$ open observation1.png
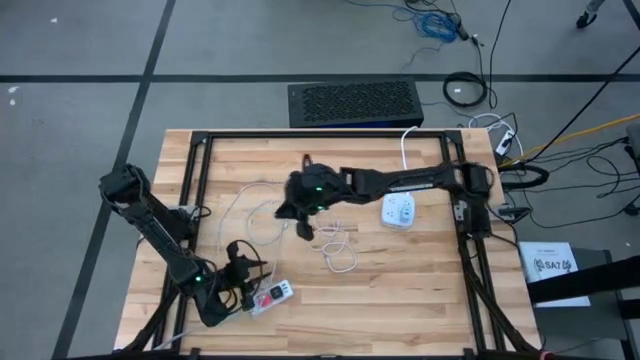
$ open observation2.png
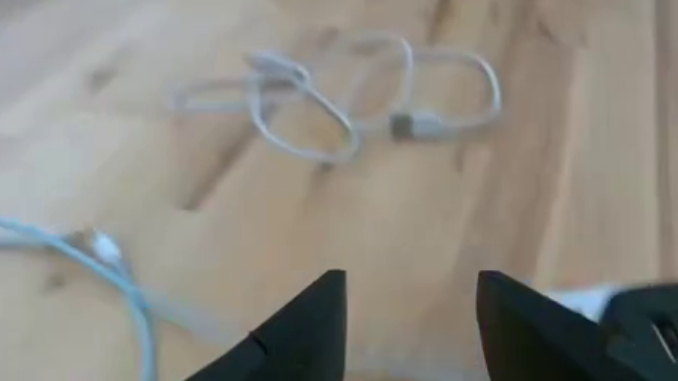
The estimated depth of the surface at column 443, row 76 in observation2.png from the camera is fourteen inches.
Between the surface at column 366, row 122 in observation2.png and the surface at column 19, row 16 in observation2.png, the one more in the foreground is the surface at column 366, row 122 in observation2.png.
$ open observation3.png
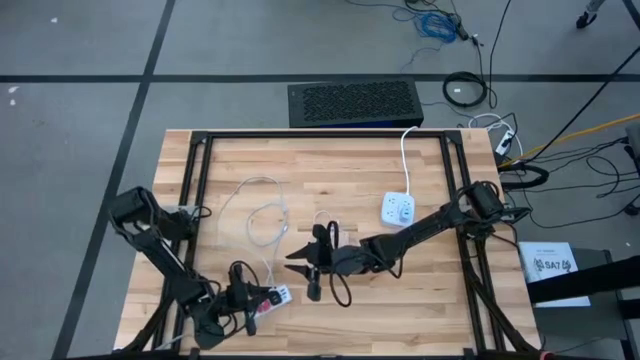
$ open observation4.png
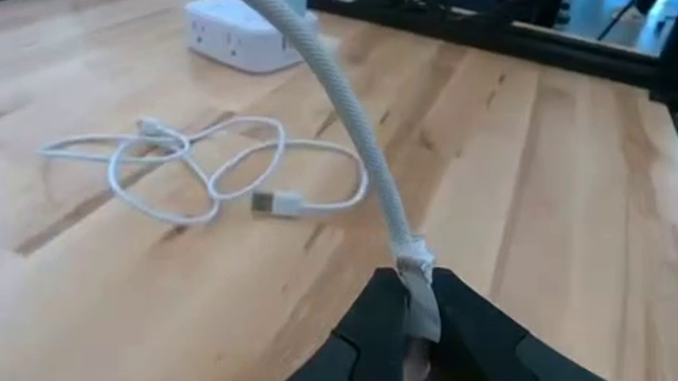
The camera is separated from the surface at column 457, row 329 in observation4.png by three inches.
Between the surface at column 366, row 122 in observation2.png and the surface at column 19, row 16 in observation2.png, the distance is fourteen inches.
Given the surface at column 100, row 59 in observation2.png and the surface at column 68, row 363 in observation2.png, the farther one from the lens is the surface at column 100, row 59 in observation2.png.
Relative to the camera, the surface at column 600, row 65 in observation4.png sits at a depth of twenty-three inches.
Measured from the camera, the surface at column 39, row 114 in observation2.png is fourteen inches away.
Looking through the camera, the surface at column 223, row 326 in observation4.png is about nine inches away.
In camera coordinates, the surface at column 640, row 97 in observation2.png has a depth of twelve inches.
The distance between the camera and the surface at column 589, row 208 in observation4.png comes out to fourteen inches.
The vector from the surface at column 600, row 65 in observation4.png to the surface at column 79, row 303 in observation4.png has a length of twenty-three inches.
